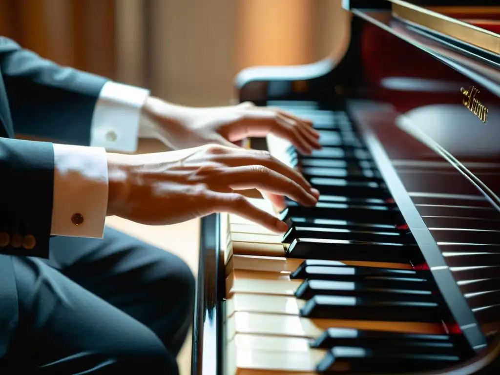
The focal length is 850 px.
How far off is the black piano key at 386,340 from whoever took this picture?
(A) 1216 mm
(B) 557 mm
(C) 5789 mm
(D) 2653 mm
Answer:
(B)
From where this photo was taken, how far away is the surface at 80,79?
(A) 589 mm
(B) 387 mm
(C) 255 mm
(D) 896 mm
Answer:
(D)
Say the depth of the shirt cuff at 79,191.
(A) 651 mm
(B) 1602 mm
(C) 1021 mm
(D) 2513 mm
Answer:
(A)
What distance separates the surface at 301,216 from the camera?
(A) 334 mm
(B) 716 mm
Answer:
(B)
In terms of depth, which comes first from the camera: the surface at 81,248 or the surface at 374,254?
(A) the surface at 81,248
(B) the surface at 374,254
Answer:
(B)
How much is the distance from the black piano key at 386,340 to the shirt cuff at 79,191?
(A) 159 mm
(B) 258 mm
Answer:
(B)
